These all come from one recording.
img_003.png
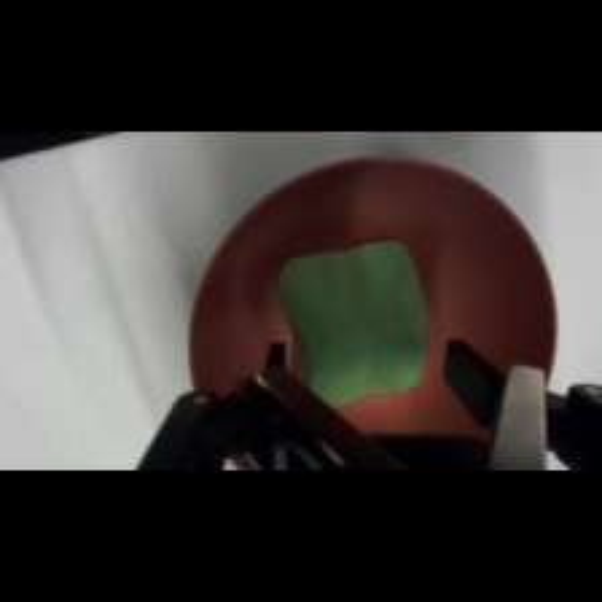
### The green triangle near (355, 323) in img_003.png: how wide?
76 mm

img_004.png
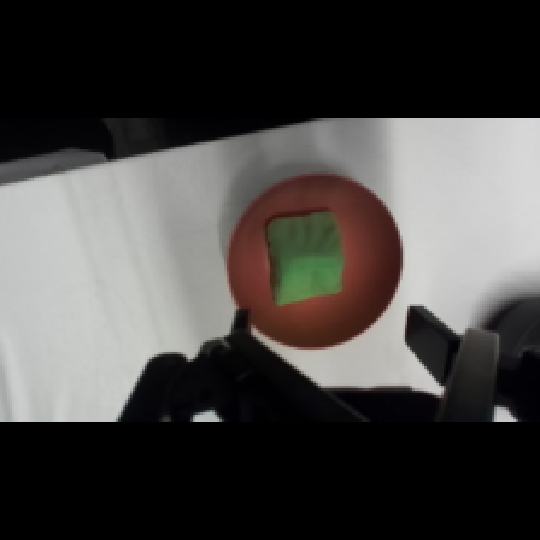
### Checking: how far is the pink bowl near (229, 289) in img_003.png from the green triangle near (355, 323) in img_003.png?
72 mm

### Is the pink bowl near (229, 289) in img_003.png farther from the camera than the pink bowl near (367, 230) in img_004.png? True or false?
false

